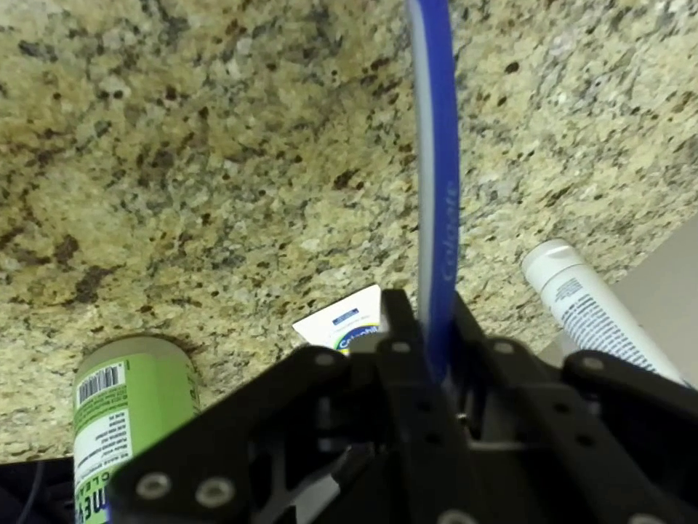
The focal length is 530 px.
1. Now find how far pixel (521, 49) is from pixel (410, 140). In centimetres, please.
about 6.2 centimeters
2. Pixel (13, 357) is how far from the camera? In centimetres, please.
about 27.3 centimeters
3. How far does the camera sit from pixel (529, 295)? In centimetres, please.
about 42.0 centimeters
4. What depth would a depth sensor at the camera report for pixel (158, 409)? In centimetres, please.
about 26.2 centimeters
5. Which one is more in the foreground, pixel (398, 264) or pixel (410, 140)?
pixel (410, 140)
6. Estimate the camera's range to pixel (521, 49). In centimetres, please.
about 24.1 centimeters
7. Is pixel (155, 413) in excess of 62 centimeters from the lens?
no
